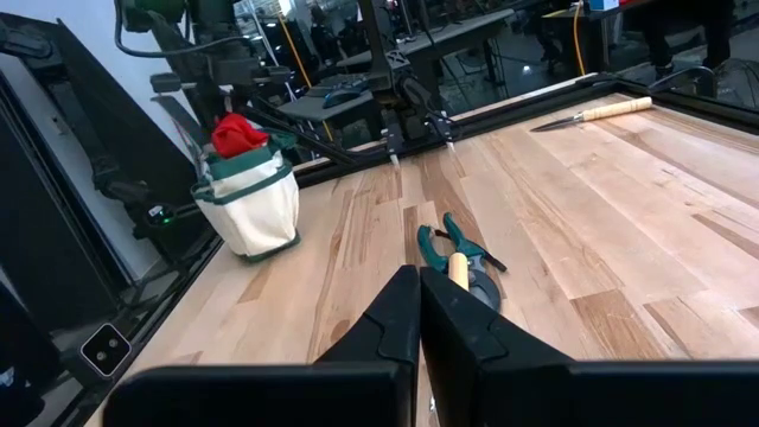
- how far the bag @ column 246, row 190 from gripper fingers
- ~434 mm
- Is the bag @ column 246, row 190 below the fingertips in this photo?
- no
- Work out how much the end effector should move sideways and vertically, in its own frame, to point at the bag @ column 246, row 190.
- left: 194 mm, down: 91 mm
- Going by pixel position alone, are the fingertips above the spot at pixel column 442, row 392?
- yes
